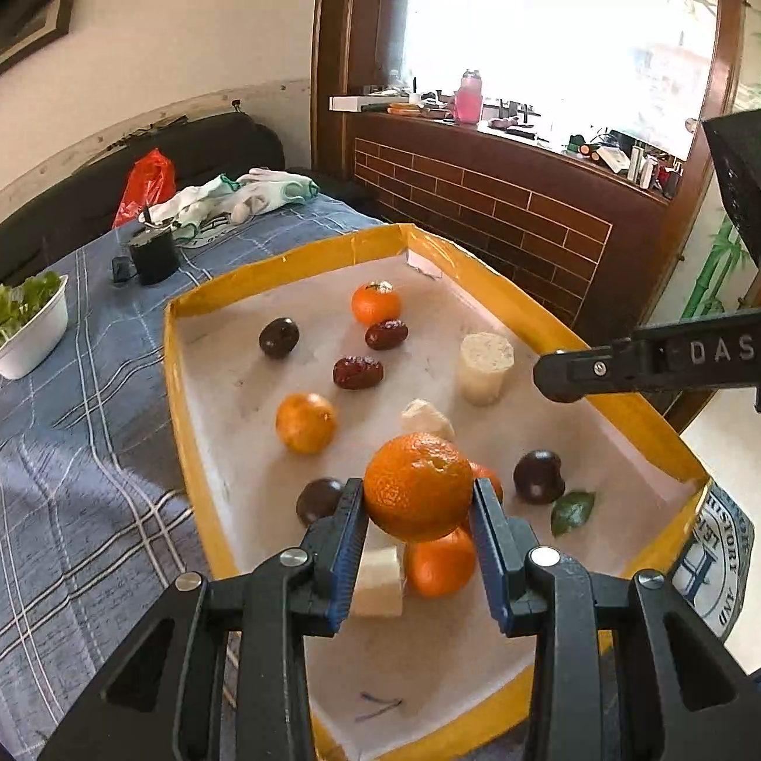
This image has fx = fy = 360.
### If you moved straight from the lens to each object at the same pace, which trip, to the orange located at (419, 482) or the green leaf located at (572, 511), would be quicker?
the orange

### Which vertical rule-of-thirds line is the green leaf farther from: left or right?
left

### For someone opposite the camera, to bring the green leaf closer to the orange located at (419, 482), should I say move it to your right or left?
right

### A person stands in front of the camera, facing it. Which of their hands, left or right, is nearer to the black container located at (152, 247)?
right

